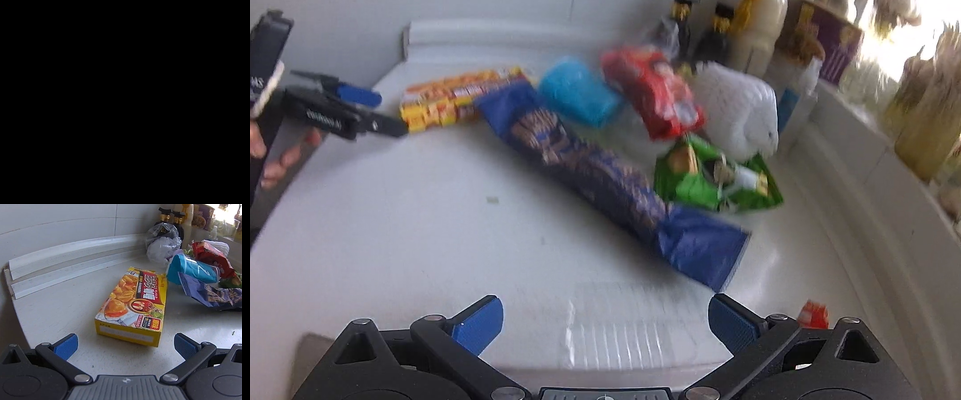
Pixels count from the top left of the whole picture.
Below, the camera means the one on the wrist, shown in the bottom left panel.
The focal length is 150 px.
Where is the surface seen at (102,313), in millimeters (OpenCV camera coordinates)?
(-19, 11, 146)

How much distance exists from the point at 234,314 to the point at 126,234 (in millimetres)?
280

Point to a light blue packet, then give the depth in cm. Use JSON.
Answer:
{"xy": [191, 269], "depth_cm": 20.8}

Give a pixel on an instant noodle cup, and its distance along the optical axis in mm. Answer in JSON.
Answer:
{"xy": [203, 216], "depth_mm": 360}

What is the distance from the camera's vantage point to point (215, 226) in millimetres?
325

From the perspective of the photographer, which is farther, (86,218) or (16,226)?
(86,218)

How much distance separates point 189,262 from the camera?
21.1cm

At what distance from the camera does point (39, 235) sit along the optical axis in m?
0.188

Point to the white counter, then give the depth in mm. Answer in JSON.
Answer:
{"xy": [56, 304], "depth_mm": 184}

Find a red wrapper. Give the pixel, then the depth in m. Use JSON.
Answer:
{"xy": [213, 258], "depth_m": 0.220}

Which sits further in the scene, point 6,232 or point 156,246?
point 156,246

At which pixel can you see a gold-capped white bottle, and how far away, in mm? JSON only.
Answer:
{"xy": [184, 210], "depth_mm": 324}

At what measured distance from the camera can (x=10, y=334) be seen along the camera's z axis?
22.4cm

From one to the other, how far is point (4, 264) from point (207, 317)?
1.014 feet

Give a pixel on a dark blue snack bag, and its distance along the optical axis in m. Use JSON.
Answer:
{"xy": [227, 296], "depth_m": 0.188}

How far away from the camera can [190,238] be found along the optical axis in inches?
15.47

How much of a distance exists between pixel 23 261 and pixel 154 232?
0.291 meters

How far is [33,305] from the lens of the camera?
0.577 ft

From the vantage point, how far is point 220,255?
0.700 feet

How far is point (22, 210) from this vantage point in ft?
0.477

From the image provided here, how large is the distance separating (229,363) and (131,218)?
33.5 centimetres

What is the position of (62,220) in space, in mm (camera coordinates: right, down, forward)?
(-96, -135, 202)

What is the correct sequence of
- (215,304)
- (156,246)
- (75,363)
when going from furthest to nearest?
(156,246) → (215,304) → (75,363)
